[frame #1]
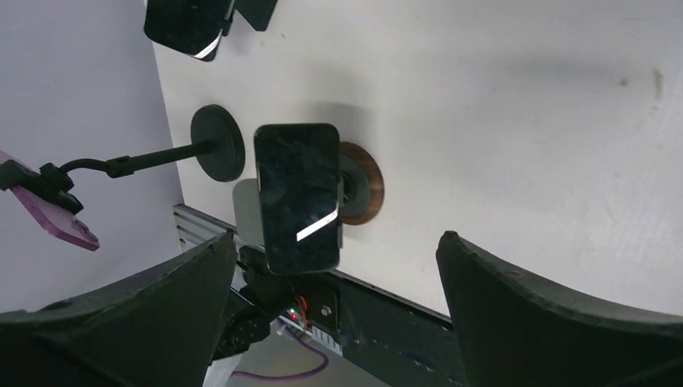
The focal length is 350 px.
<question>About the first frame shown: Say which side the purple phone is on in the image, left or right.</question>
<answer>Left.</answer>
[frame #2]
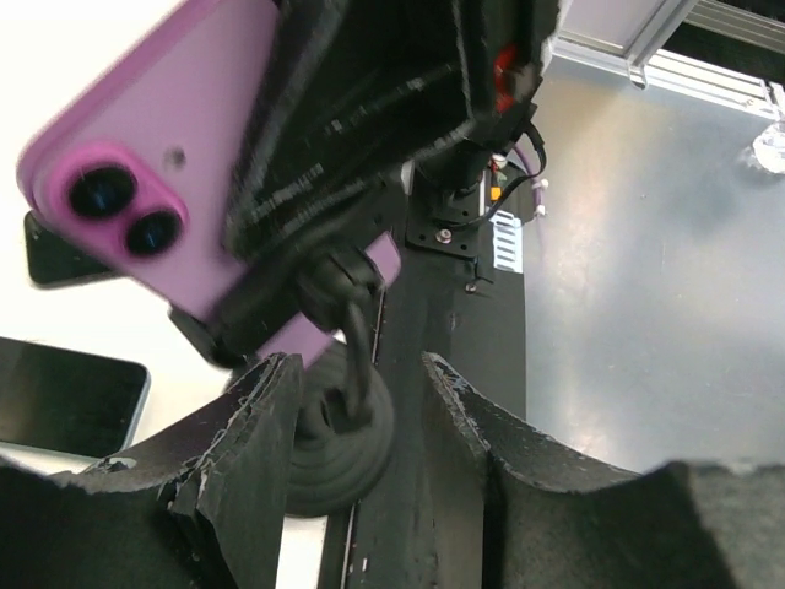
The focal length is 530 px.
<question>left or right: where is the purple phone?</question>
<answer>Left.</answer>
